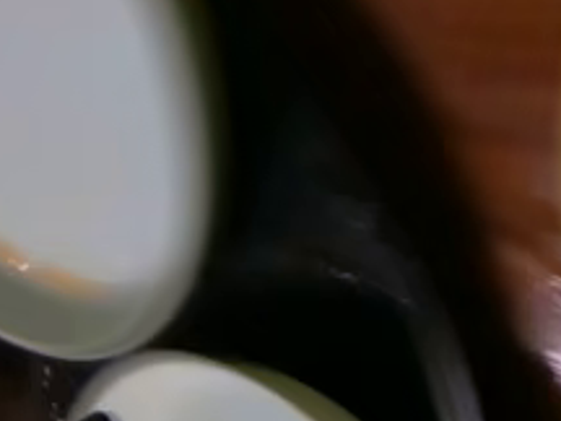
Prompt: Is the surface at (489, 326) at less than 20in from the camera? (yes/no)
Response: yes

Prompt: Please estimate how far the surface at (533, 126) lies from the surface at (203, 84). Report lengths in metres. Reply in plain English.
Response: A string stretched from the surface at (533, 126) to the surface at (203, 84) would measure 0.090m.

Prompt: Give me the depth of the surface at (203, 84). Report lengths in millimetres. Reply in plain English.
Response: The camera sees the surface at (203, 84) at a depth of 232mm.

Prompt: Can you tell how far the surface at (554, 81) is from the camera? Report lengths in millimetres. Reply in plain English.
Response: The distance between the lens and the surface at (554, 81) is 184mm.

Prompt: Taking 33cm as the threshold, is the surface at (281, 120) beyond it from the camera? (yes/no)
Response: no

